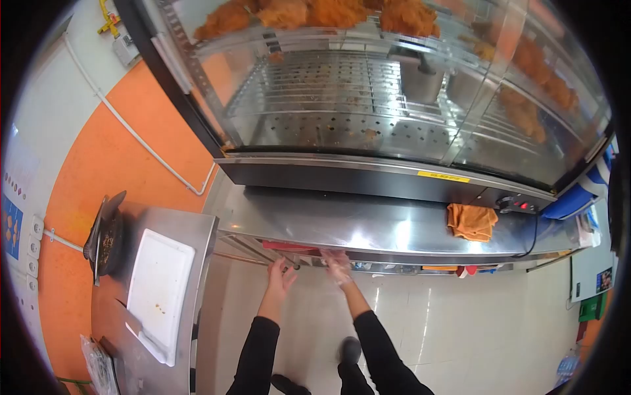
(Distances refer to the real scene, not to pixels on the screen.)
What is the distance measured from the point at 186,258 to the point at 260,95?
0.445 m

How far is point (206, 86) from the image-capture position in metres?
0.268

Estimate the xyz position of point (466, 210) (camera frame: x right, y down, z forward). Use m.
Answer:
(0.353, 0.014, 0.380)

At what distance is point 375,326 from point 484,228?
13.71 inches

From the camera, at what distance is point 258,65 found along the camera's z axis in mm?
407

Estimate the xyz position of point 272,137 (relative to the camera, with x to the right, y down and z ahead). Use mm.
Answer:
(-83, -131, 378)

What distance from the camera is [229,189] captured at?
158.5 centimetres

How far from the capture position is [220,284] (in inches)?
44.86

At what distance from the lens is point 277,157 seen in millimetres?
360

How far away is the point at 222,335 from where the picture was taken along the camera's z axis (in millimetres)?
1063

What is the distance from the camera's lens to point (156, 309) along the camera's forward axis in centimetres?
34.9

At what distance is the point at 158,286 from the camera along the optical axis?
1.243 feet

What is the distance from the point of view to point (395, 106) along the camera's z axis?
15.36 inches

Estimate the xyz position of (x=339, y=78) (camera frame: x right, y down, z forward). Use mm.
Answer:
(63, -328, 454)
